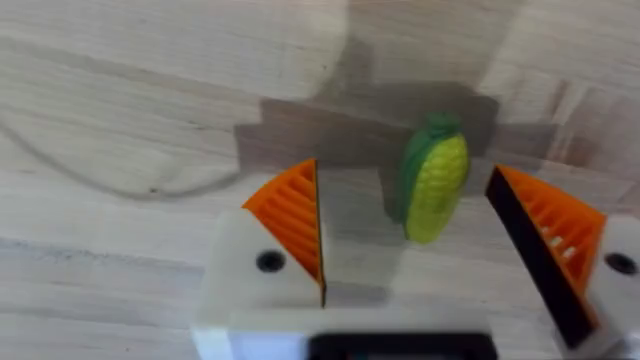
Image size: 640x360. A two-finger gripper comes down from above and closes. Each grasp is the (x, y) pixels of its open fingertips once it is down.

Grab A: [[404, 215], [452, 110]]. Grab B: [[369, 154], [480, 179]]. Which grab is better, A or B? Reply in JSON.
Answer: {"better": "B", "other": "finger_hits_object"}

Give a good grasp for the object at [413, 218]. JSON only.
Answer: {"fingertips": [[376, 170], [468, 181]]}

